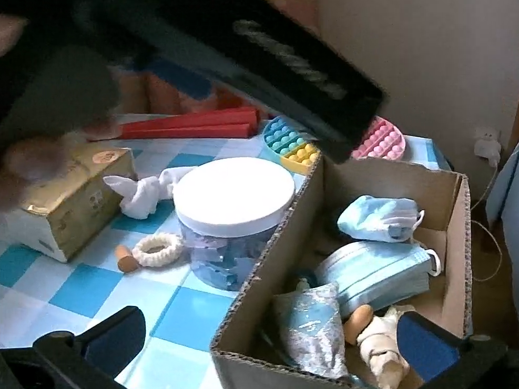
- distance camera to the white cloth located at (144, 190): 39 centimetres
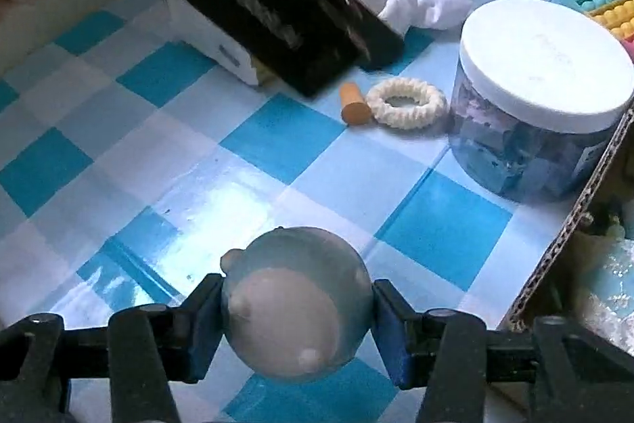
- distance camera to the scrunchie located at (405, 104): 31 centimetres
